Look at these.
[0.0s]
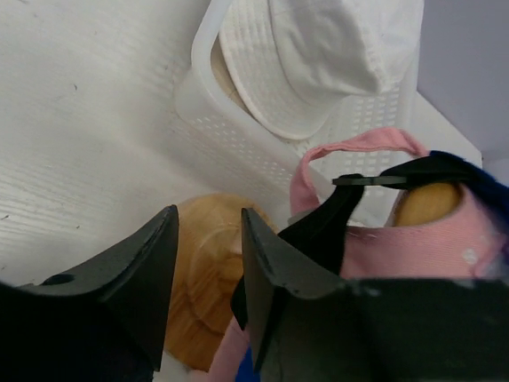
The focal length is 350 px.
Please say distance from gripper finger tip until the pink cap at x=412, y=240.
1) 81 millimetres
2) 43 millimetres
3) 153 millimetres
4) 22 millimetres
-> 1
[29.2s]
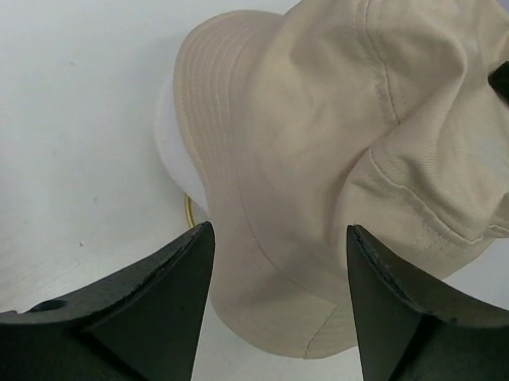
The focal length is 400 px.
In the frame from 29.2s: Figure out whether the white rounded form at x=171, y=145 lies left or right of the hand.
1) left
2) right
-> 1
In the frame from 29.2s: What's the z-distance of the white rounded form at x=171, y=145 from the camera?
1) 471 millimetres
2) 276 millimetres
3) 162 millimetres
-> 2
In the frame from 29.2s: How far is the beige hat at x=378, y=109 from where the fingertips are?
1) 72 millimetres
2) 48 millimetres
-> 1
